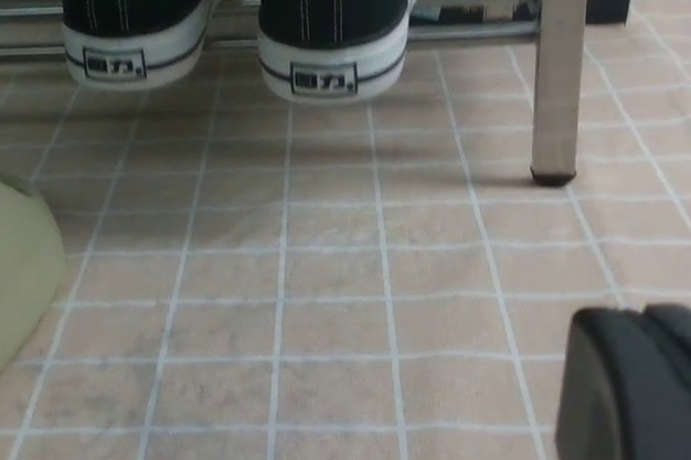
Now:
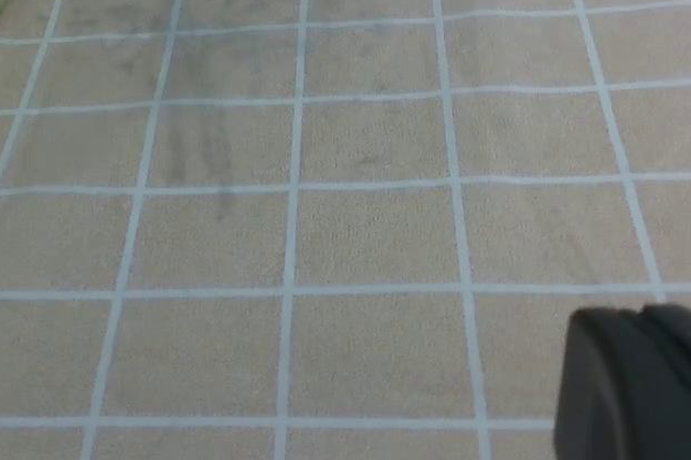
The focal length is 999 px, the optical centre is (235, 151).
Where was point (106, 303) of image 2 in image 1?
out of view
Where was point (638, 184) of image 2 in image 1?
out of view
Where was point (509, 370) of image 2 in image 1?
out of view
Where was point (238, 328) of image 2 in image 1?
out of view
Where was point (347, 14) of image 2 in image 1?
[314, 417]
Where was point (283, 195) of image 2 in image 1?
out of view
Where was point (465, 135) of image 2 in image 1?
out of view
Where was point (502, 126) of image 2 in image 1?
out of view
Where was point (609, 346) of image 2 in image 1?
on the gripper
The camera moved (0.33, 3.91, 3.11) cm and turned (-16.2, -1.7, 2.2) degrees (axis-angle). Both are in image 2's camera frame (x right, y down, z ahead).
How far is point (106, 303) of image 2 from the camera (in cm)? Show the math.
Match in image 1: out of view, so can't triangulate
Depth by eye ≈ 28.2 cm
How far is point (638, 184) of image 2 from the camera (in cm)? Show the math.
Match in image 1: out of view, so can't triangulate
Depth by eye ≈ 29.0 cm
